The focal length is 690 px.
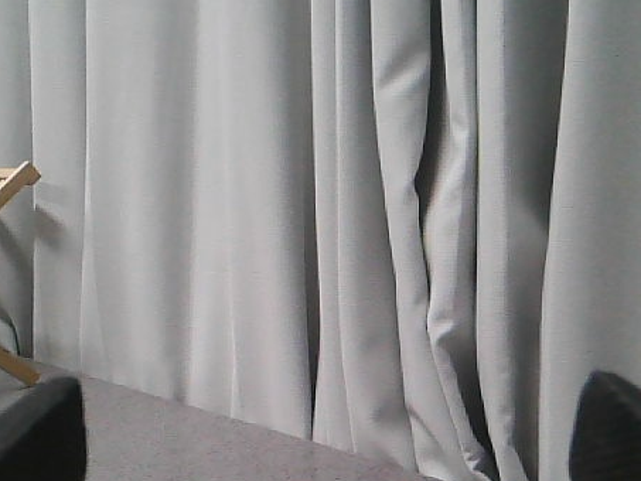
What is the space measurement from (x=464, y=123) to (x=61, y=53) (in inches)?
22.31

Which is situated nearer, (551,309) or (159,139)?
(551,309)

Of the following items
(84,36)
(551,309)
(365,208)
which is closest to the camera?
(551,309)

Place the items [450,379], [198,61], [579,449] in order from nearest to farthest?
[579,449]
[450,379]
[198,61]

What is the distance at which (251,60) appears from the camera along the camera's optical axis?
68.2 centimetres

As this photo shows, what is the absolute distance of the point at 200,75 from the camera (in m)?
0.78

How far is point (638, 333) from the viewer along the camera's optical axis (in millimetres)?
505

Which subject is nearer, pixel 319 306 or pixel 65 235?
pixel 319 306

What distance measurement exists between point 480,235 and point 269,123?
0.25 meters

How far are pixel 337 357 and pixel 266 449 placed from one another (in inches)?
4.44

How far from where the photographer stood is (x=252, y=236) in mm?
705

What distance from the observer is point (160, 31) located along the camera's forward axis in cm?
78.0

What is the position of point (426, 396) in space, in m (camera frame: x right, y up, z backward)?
(0.091, -0.134, -0.592)

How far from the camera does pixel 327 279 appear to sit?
0.65 m

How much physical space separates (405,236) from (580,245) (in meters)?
0.14

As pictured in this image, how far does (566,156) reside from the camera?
500 millimetres

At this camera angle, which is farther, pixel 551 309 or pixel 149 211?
pixel 149 211

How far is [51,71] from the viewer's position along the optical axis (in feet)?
2.89

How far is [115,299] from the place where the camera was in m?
0.85

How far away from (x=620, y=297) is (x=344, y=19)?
318 mm

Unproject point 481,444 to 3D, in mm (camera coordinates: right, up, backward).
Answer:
(133, -168, -570)

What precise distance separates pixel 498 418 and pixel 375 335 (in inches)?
5.21

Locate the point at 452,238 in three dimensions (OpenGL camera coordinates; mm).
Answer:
(105, 2, -547)
